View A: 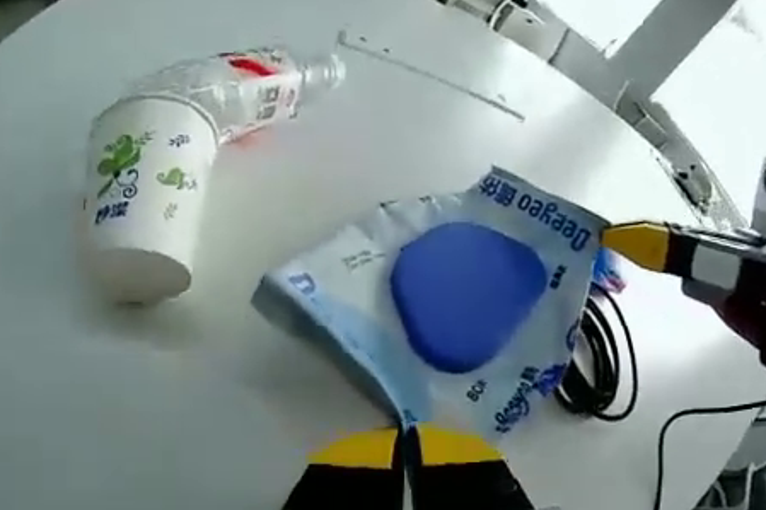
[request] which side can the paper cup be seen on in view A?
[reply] Left
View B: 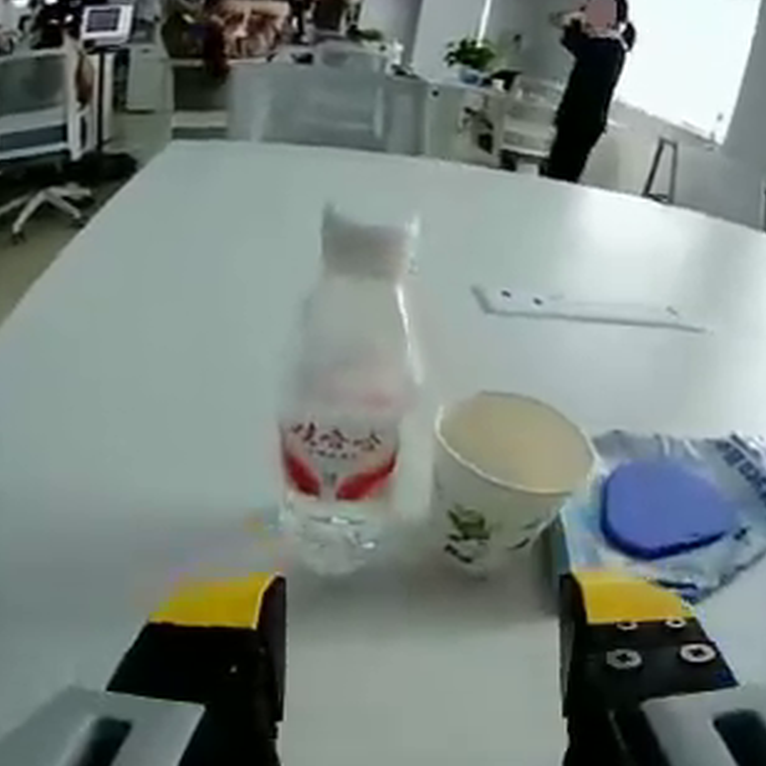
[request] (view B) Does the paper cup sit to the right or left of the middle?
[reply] Right
